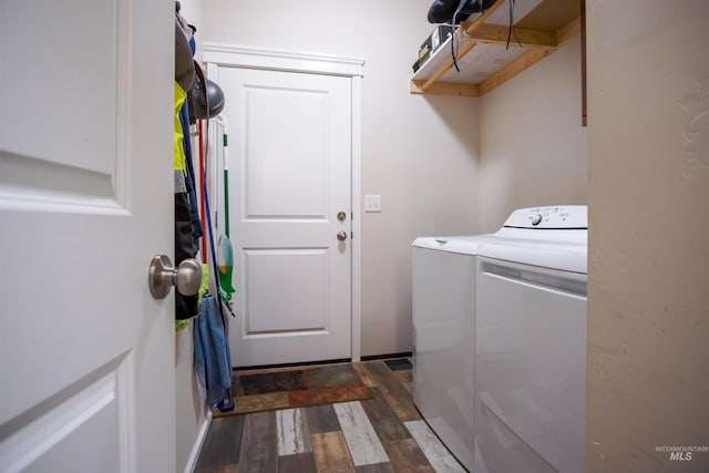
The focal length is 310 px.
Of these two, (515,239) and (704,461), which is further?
(515,239)

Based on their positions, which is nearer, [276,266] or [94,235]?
[94,235]

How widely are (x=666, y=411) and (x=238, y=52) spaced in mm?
2438

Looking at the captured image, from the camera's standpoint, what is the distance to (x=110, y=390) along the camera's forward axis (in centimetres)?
36

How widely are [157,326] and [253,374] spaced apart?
1.78 meters

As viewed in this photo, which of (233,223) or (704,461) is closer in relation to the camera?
(704,461)

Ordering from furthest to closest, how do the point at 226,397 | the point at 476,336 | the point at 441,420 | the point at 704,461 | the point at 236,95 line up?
the point at 236,95 → the point at 226,397 → the point at 441,420 → the point at 476,336 → the point at 704,461

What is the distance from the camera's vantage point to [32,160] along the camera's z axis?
0.25m

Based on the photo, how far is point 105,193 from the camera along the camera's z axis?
34 centimetres

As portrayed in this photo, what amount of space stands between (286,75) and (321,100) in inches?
11.0

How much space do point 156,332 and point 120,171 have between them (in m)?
0.24

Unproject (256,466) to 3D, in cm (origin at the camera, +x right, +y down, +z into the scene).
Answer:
(-39, 93, 126)

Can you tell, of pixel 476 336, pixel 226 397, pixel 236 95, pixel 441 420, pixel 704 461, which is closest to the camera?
pixel 704 461

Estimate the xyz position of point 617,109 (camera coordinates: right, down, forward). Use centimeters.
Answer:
(31, -15, 37)

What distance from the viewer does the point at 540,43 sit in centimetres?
164

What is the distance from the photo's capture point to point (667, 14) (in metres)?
0.31

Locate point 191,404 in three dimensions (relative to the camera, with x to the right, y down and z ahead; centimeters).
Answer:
(-65, 67, 125)

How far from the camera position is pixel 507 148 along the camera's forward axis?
210 centimetres

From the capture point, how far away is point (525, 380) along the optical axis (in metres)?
0.90

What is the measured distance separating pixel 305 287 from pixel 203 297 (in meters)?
0.92

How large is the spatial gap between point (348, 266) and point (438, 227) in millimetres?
750

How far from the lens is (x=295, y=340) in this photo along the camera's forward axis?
2.18 meters

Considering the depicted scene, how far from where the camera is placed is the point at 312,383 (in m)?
1.93
